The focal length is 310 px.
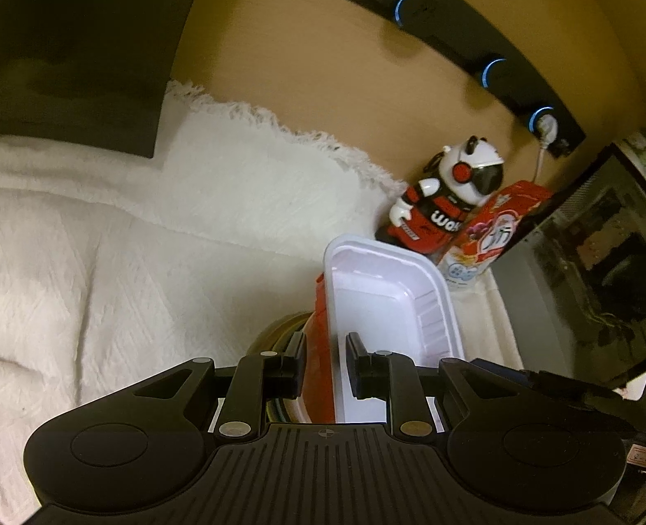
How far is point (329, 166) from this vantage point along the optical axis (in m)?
0.449

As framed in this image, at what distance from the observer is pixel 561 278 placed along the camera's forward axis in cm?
45.8

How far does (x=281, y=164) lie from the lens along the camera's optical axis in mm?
407

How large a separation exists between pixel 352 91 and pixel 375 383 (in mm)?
398

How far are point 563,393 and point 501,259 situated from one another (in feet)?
1.540

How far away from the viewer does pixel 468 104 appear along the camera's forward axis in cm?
40.0

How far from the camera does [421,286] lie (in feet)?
0.842

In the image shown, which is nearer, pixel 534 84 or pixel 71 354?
pixel 71 354

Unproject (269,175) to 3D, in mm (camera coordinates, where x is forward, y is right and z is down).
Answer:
(400, -71, -116)

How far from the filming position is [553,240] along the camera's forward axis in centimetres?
49.9

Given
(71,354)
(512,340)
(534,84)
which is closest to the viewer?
(71,354)

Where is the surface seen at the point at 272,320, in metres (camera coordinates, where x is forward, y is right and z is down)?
(0.349, -0.058, 0.066)

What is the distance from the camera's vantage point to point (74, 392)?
7.56 inches

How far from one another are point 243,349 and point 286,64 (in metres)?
0.354

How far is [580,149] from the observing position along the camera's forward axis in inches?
17.08

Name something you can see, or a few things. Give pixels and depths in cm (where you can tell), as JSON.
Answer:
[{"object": "white rectangular plastic tray", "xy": [378, 290], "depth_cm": 25.1}, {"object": "red bowl", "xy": [320, 319]}, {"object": "glass tank", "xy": [592, 261]}, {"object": "black power strip", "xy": [495, 70], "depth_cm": 32.1}, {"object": "dark slab", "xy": [77, 68]}]

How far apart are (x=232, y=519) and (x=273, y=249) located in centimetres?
37.3

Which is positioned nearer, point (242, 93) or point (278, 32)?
point (278, 32)
